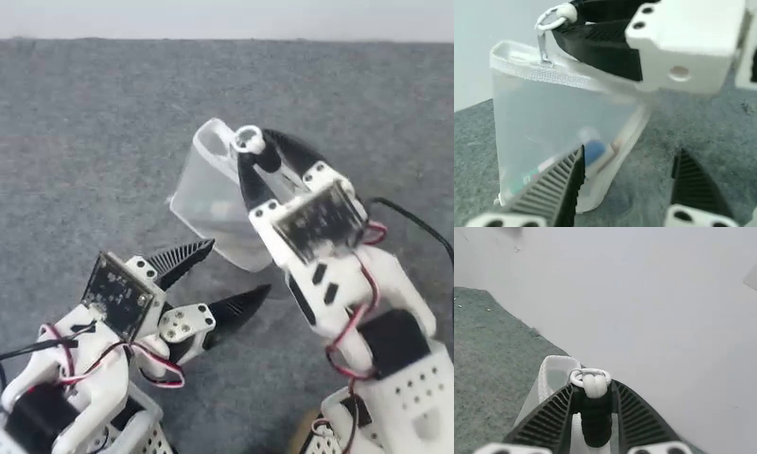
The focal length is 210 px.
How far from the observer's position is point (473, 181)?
29.4 centimetres

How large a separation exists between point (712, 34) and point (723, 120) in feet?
1.05

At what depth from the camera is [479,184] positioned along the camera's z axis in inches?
11.40

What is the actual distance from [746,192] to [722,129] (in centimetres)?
10.4

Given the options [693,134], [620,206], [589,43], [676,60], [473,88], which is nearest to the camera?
[676,60]

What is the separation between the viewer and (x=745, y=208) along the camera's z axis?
0.26 m

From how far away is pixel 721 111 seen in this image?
36.4 centimetres

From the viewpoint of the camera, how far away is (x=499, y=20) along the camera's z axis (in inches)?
16.47

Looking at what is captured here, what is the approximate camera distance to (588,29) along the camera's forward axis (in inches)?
4.39

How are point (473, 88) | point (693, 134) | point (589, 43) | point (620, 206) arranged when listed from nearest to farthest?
1. point (589, 43)
2. point (620, 206)
3. point (693, 134)
4. point (473, 88)

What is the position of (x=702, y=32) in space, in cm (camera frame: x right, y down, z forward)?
(3.4, -2.9, 7.6)

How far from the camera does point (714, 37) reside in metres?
0.07

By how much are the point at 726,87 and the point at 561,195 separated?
0.41m

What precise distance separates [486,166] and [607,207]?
0.18 m

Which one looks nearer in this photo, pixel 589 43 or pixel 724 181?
pixel 589 43

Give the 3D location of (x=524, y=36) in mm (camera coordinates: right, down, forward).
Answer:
(-173, -170, 462)

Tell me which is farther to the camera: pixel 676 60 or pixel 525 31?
pixel 525 31

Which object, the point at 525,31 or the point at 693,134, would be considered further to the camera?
the point at 525,31

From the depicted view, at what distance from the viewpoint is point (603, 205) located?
0.27 meters

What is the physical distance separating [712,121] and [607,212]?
223mm

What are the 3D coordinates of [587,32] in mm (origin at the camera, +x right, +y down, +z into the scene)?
(-9, -43, 110)

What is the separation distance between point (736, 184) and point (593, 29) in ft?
0.92

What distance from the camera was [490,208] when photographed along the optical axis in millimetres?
265
